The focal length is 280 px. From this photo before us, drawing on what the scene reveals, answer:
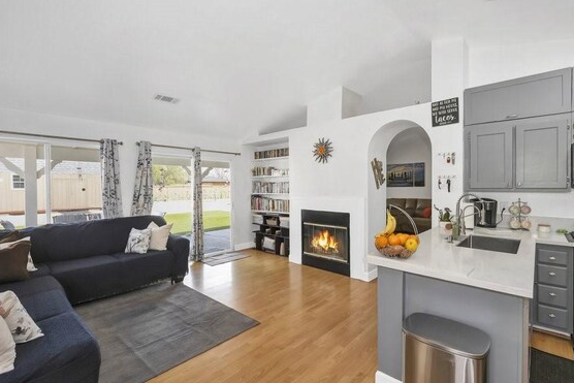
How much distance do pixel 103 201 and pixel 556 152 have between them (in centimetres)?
583

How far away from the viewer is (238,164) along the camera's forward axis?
20.7 ft

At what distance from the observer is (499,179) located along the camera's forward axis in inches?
118

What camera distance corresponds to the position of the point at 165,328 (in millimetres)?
2847

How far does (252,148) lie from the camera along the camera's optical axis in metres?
6.55

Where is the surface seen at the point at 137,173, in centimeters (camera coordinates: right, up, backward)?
(-248, 29, -484)

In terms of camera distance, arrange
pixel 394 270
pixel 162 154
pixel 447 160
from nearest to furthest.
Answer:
1. pixel 394 270
2. pixel 447 160
3. pixel 162 154

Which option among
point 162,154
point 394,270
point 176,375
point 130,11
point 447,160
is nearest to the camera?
point 394,270

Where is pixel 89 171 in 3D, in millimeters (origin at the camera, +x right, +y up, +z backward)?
(-3127, 306, -4644)

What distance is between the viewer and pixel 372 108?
5.11m

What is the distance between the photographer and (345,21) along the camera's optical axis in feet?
10.1

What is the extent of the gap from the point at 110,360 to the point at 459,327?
2.63 meters

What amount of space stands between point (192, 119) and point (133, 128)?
37.9 inches

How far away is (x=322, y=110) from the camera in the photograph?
16.0 ft

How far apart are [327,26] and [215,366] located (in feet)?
11.5

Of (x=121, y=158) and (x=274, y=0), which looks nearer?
(x=274, y=0)

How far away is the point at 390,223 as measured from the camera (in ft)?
6.40

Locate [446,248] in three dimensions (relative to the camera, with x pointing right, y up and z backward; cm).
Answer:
(121, -43, -207)

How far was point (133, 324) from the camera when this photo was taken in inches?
116

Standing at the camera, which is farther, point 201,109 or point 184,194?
point 184,194

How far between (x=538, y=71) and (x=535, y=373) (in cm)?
301

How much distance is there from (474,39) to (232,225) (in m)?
5.12
